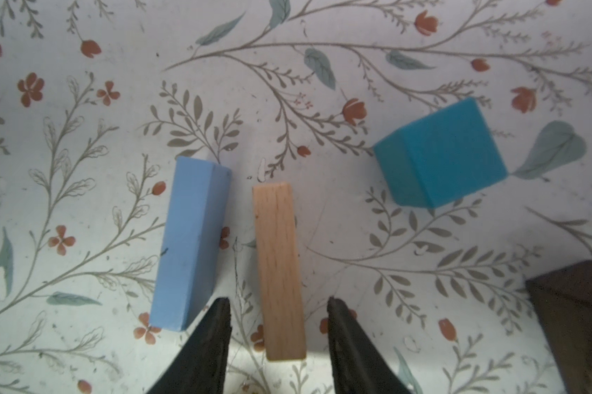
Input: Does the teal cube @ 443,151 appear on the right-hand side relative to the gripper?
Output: yes
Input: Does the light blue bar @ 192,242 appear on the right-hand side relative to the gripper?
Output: no
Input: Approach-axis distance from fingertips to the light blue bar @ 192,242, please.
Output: ~0.6 cm
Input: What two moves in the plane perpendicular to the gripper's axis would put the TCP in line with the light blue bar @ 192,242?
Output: 3.1 cm to the left, 2.8 cm up
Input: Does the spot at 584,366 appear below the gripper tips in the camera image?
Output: yes
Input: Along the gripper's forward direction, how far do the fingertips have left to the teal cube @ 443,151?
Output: ~1.5 cm
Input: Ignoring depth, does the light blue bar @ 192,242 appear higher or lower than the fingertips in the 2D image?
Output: higher
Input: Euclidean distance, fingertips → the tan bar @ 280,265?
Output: ~2.4 cm
